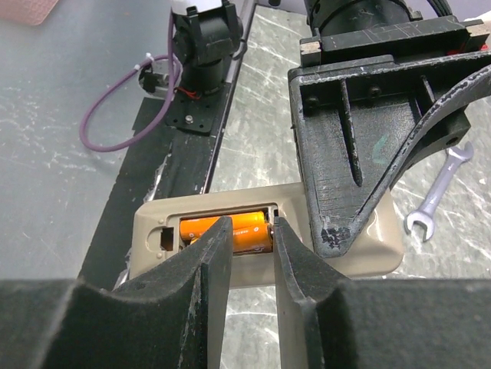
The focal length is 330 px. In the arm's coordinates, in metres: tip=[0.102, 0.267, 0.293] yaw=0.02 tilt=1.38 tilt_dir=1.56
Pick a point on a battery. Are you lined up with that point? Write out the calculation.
Battery: at (193, 227)
Where the gripper would land, going straight down: (250, 227)
Error right in the picture ≈ -0.026 m
Error up in the picture ≈ 0.003 m
Picture right, in the arm's axes = (cos(yaw), sin(yaw)) = (cos(0.02), sin(0.02)) = (1.000, 0.020)
Picture up, in the arm's axes = (-sin(yaw), cos(yaw)) = (-0.020, 1.000)
Move = error right · picture right + error up · picture up = -0.026 · (1.000, 0.020) + 0.003 · (-0.020, 1.000) = (-0.026, 0.002) m
Goal = tip + move = (0.102, 0.267) + (-0.026, 0.002) = (0.076, 0.269) m
Length of the move = √((-0.026)² + 0.002²) = 0.026 m
Lined up (within 0.02 m)? 0.026 ≥ 0.02, so no
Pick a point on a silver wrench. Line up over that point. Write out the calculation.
Silver wrench: at (421, 217)
Where the gripper would land, going straight down: (250, 227)
Error right in the picture ≈ 0.282 m
Error up in the picture ≈ 0.140 m
Picture right, in the arm's axes = (cos(yaw), sin(yaw)) = (cos(0.02), sin(0.02)) = (1.000, 0.020)
Picture up, in the arm's axes = (-sin(yaw), cos(yaw)) = (-0.020, 1.000)
Move = error right · picture right + error up · picture up = 0.282 · (1.000, 0.020) + 0.140 · (-0.020, 1.000) = (0.279, 0.146) m
Goal = tip + move = (0.102, 0.267) + (0.279, 0.146) = (0.381, 0.413) m
Length of the move = √(0.279² + 0.146²) = 0.315 m
Lined up to begin with (within 0.02 m)? 0.315 ≥ 0.02, so no
